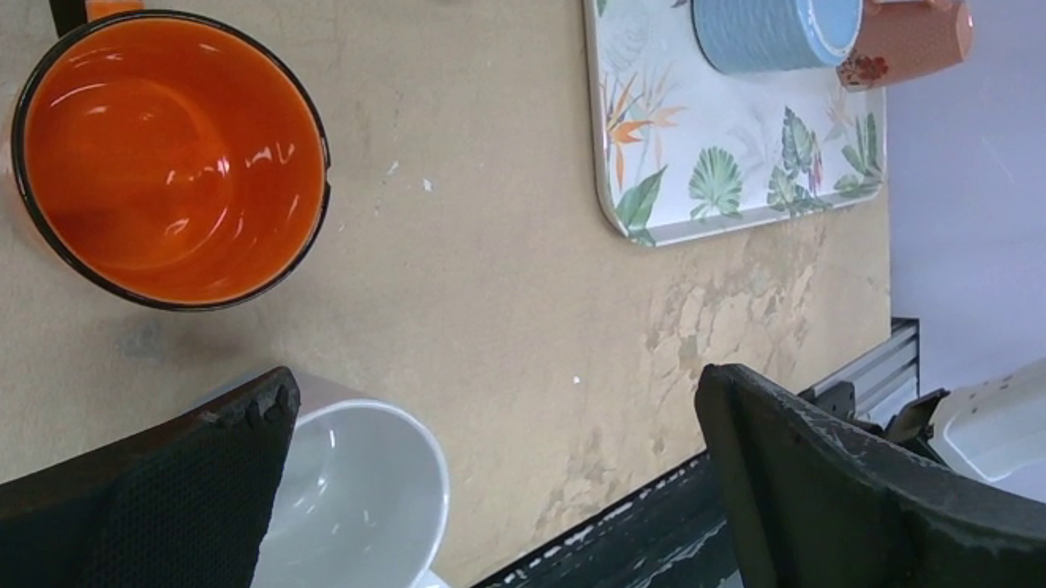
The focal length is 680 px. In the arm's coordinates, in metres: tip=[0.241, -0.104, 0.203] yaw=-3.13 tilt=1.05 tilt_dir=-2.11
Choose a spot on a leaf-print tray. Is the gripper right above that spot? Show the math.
Leaf-print tray: pixel (730, 152)
Where the gripper would land: (224, 322)
Gap right in the image ~ 0.376 m
Gap up in the image ~ 0.117 m
Image right, in the arm's axes = (cos(yaw), sin(yaw)) = (cos(-3.13), sin(-3.13)) = (-1.000, -0.012)
Image up, in the arm's axes = (-sin(yaw), cos(yaw)) = (0.012, -1.000)
Move = gap right * image right + gap up * image up = 0.376 * (-1.000, -0.012) + 0.117 * (0.012, -1.000) = (-0.375, -0.122) m
Target = tip + move = (0.241, -0.104) + (-0.375, -0.122) = (-0.134, -0.226) m
Distance to move = sqrt((-0.375)**2 + (-0.122)**2) = 0.394 m
Lined up (within 0.02 m)? 0.394 >= 0.02, so no
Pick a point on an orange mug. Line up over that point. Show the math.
Orange mug: pixel (166, 125)
Where the gripper would land: (224, 322)
Gap right in the image ~ -0.026 m
Gap up in the image ~ 0.079 m
Image right, in the arm's axes = (cos(yaw), sin(yaw)) = (cos(-3.13), sin(-3.13)) = (-1.000, -0.012)
Image up, in the arm's axes = (-sin(yaw), cos(yaw)) = (0.012, -1.000)
Move = gap right * image right + gap up * image up = -0.026 * (-1.000, -0.012) + 0.079 * (0.012, -1.000) = (0.027, -0.079) m
Target = tip + move = (0.241, -0.104) + (0.027, -0.079) = (0.268, -0.183) m
Distance to move = sqrt(0.027**2 + (-0.079)**2) = 0.083 m
Lined up already (within 0.02 m)? 0.083 >= 0.02, so no
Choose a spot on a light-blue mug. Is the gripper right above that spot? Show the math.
Light-blue mug: pixel (776, 2)
Where the gripper would land: (224, 322)
Gap right in the image ~ 0.321 m
Gap up in the image ~ 0.201 m
Image right, in the arm's axes = (cos(yaw), sin(yaw)) = (cos(-3.13), sin(-3.13)) = (-1.000, -0.012)
Image up, in the arm's axes = (-sin(yaw), cos(yaw)) = (0.012, -1.000)
Move = gap right * image right + gap up * image up = 0.321 * (-1.000, -0.012) + 0.201 * (0.012, -1.000) = (-0.319, -0.205) m
Target = tip + move = (0.241, -0.104) + (-0.319, -0.205) = (-0.078, -0.309) m
Distance to move = sqrt((-0.319)**2 + (-0.205)**2) = 0.379 m
Lined up (within 0.02 m)? 0.379 >= 0.02, so no
